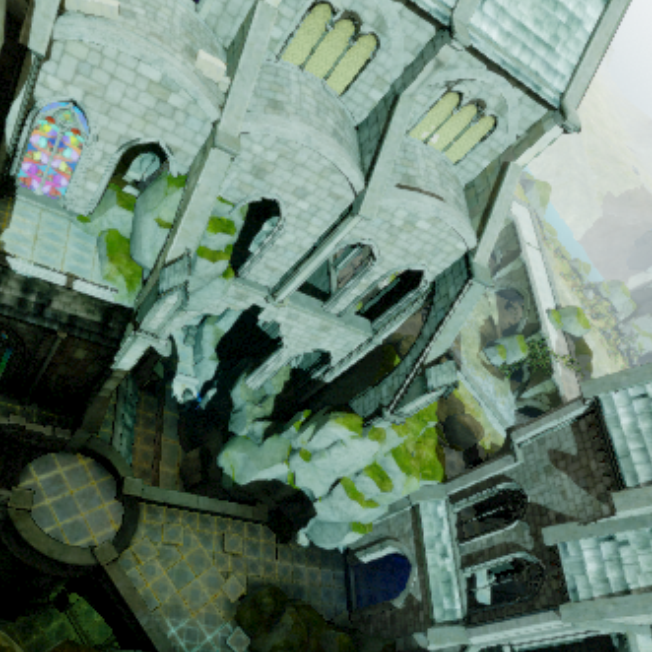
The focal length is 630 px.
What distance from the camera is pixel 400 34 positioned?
23626 mm

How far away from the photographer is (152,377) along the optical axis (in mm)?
32855

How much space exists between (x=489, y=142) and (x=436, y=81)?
12.6 feet

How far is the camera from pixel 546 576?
25135mm

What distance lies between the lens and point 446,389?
88.4 feet

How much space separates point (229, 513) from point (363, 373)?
9963mm

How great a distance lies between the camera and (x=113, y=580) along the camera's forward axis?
998 inches

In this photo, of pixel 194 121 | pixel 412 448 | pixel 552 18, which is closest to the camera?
pixel 194 121

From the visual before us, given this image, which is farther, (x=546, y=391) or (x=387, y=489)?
(x=546, y=391)

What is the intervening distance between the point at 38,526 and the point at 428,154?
22.2 metres

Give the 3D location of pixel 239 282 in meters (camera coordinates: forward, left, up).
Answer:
(27.35, 3.78, 1.67)

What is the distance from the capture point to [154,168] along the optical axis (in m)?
40.7

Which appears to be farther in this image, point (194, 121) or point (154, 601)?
point (154, 601)

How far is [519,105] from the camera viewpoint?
26.3 metres

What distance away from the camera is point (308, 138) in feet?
73.2

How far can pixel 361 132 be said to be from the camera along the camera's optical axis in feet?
85.2

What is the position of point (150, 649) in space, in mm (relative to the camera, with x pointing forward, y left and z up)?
(25410, 7710, -14248)

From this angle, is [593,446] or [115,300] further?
[593,446]

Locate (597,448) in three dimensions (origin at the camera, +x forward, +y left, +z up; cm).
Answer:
(2549, -1072, -502)

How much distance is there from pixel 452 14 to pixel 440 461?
19.9 metres

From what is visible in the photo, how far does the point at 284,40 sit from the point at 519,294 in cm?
4807

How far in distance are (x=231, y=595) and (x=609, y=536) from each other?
16.9m

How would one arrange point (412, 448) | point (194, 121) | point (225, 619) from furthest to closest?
point (412, 448) > point (225, 619) > point (194, 121)
